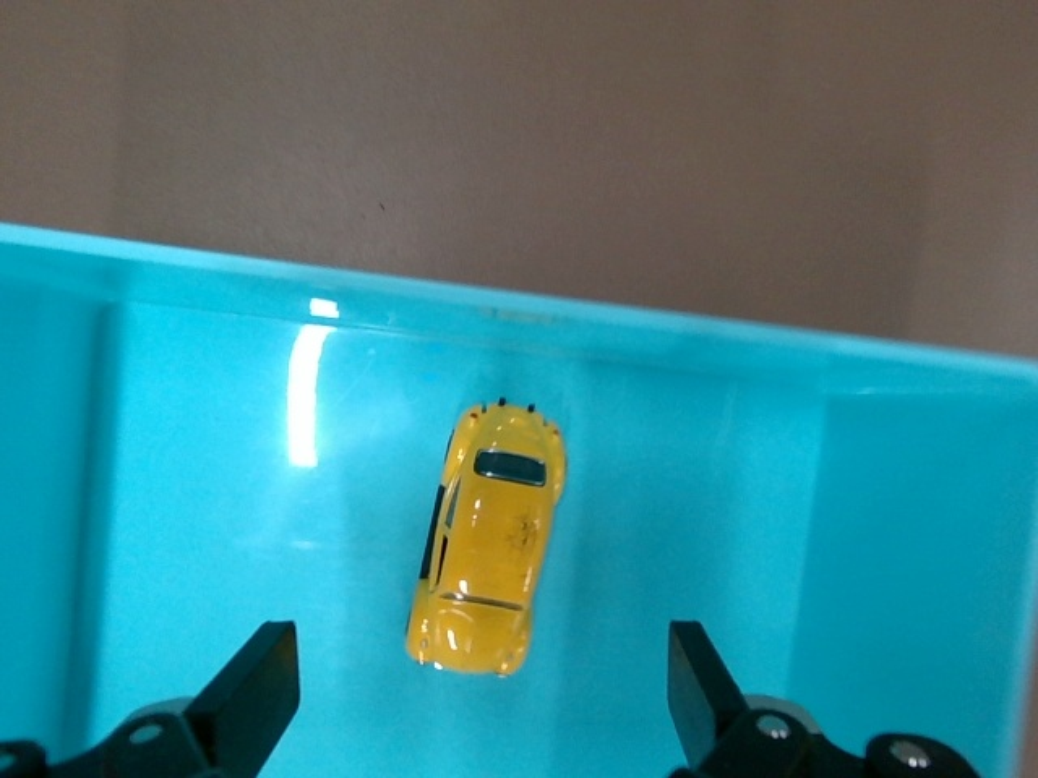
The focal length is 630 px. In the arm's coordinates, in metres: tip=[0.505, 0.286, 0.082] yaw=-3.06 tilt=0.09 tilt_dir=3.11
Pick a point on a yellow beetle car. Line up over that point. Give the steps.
Yellow beetle car: pixel (487, 540)
Spot straight below the gripper: (480, 566)
Error right in the picture ≈ 0.003 m
Error up in the picture ≈ 0.009 m
Picture right, in the arm's axes = (cos(yaw), sin(yaw)) = (cos(-3.06), sin(-3.06)) = (-0.997, -0.082)
Picture up, in the arm's axes = (-sin(yaw), cos(yaw)) = (0.082, -0.997)
Move = error right × picture right + error up × picture up = 0.003 × (-0.997, -0.082) + 0.009 × (0.082, -0.997) = (-0.002, -0.009) m
Target = tip + move = (0.505, 0.286) + (-0.002, -0.009) = (0.503, 0.277) m
Length of the move = √((-0.002)² + (-0.009)²) = 0.009 m
Already lined up (within 0.02 m)? 0.009 < 0.02, so yes
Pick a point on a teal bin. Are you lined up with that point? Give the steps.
Teal bin: pixel (179, 488)
Spot straight below the gripper: (480, 566)
Error right in the picture ≈ -0.116 m
Error up in the picture ≈ 0.021 m
Picture right, in the arm's axes = (cos(yaw), sin(yaw)) = (cos(-3.06), sin(-3.06)) = (-0.997, -0.082)
Picture up, in the arm's axes = (-sin(yaw), cos(yaw)) = (0.082, -0.997)
Move = error right × picture right + error up × picture up = -0.116 × (-0.997, -0.082) + 0.021 × (0.082, -0.997) = (0.117, -0.011) m
Target = tip + move = (0.505, 0.286) + (0.117, -0.011) = (0.622, 0.275) m
Length of the move = √(0.117² + (-0.011)²) = 0.118 m
Lined up (within 0.02 m)? 0.118 ≥ 0.02, so no
